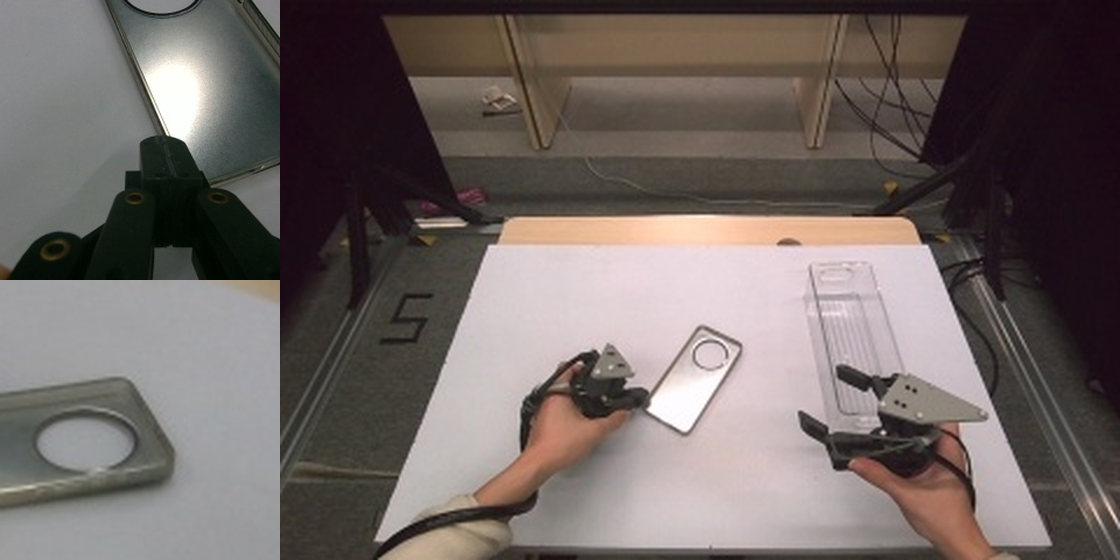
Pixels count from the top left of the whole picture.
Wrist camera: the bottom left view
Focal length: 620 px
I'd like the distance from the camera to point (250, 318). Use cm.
46
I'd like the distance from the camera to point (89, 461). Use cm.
31
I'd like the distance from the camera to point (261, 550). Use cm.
27
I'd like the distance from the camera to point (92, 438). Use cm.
32
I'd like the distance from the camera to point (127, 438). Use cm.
32
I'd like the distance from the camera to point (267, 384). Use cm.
38
